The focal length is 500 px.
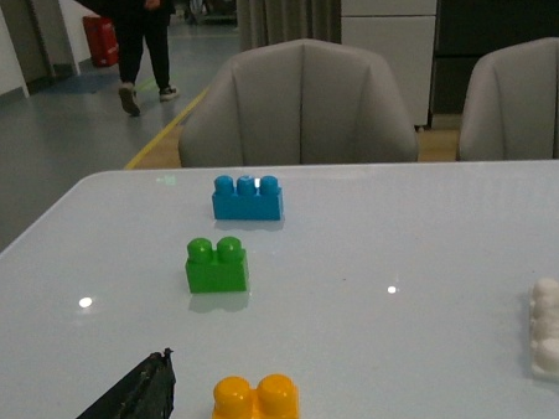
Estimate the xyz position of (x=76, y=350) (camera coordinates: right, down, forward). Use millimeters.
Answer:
(-201, 140, 496)

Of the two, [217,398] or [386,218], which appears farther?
[386,218]

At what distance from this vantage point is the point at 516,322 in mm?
477

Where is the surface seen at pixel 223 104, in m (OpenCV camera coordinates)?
(-0.108, -0.204, 0.997)

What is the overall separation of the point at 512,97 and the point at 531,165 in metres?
0.21

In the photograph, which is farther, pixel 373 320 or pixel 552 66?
pixel 552 66

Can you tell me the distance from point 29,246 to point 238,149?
44.5 cm

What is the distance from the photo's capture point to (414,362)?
44.0cm

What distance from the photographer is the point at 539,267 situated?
0.56 m

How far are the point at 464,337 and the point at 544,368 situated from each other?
7.6cm

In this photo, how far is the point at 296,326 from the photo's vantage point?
499 millimetres

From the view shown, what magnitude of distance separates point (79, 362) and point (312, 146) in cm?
67.0

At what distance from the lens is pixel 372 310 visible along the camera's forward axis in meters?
0.52

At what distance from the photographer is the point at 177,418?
403mm

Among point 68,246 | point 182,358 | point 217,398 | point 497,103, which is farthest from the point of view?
point 497,103

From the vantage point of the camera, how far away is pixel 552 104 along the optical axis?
3.282 ft

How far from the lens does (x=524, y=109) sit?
99.7cm

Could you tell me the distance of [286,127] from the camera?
1.02m

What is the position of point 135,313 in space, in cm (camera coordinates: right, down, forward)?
(-15.5, 11.3, 54.2)

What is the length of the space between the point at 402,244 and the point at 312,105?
472 millimetres

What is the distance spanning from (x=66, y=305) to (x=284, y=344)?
261 mm

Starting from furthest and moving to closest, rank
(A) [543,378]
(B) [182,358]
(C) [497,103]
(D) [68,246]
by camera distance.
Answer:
1. (C) [497,103]
2. (D) [68,246]
3. (B) [182,358]
4. (A) [543,378]

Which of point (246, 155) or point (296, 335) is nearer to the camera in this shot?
point (296, 335)
